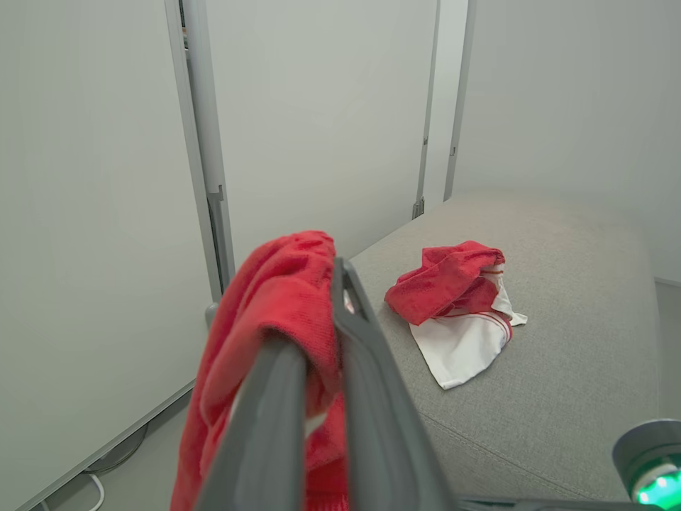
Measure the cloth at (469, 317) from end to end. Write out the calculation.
Real size ≈ 15.8 cm
Endpoints: (425, 248), (495, 357)
Size in pixels = √((495 − 425)² + (357 − 248)²) = 130 px
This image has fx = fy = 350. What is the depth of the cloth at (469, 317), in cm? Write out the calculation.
Distance = focal length × real size / size in pixels = 350 × 15.8 / 130 = 42.5 cm
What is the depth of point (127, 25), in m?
0.517
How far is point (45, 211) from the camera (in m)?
0.488
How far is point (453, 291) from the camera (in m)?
0.429
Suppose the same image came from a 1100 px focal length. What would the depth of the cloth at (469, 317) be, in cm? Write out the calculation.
Distance = focal length × real size / size in pixels = 1100 × 15.8 / 130 = 133.7 cm
